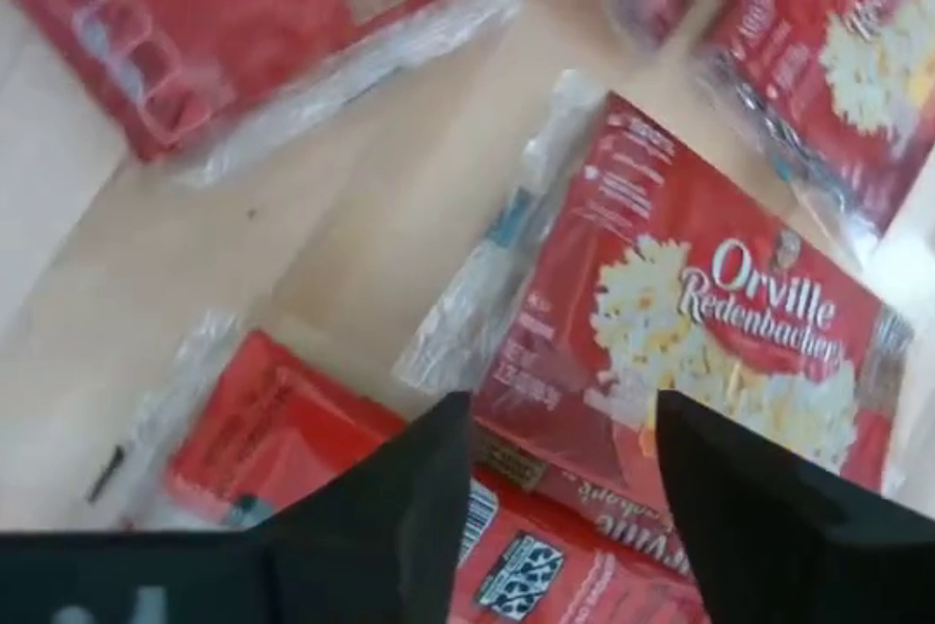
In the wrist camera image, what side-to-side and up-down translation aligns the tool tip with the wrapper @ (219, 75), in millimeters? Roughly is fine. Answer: Left 80 mm, up 62 mm
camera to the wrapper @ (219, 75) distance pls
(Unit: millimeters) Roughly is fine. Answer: 129 mm
